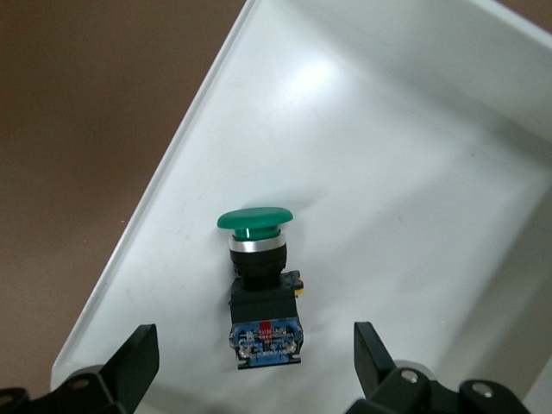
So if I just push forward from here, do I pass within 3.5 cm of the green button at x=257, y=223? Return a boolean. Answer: false
